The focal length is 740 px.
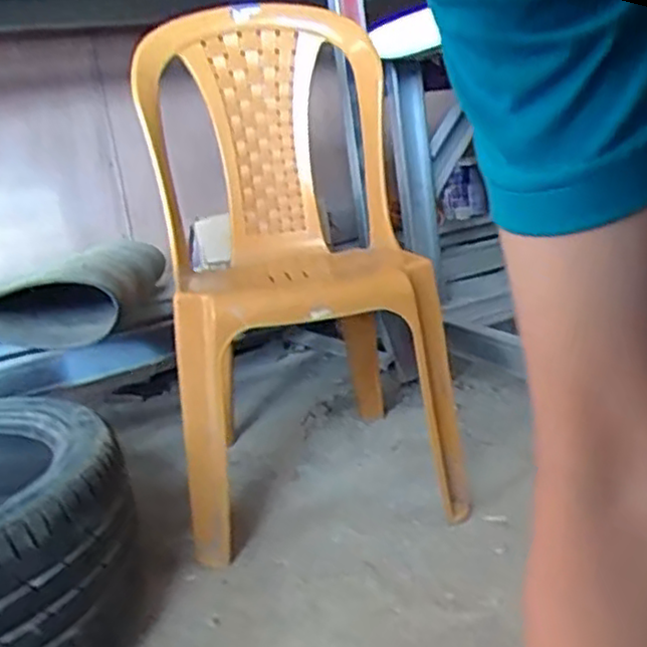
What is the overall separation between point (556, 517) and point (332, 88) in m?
1.519

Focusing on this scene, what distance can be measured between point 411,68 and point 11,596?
3.917ft

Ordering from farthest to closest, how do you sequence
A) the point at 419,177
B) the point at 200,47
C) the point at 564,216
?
the point at 419,177, the point at 200,47, the point at 564,216

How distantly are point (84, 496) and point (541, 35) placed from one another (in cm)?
80.1

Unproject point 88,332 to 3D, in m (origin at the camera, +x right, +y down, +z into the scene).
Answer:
(-0.421, 0.015, 1.326)

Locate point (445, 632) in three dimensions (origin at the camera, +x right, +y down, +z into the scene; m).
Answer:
(0.155, 0.393, 0.940)

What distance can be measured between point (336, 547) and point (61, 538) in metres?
0.462

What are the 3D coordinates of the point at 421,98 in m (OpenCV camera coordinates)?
(0.201, -0.461, 1.529)

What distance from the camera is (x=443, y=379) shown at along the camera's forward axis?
1166mm

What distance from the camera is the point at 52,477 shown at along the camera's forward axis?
88.9cm

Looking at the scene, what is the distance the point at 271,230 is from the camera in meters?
1.370

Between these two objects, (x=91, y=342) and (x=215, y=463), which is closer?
(x=215, y=463)

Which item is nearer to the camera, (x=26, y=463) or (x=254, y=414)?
(x=26, y=463)

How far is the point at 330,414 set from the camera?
5.332 feet

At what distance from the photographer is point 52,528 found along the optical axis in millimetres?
821

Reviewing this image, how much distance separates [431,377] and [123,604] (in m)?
0.548

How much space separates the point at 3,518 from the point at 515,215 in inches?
28.20

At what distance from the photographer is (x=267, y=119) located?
1351 mm

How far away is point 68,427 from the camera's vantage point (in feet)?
3.476

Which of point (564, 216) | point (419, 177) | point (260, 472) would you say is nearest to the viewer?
point (564, 216)

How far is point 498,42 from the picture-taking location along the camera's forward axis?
24.0cm

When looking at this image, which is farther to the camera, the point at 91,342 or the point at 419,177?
the point at 419,177

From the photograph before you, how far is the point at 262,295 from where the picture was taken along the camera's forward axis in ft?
3.516
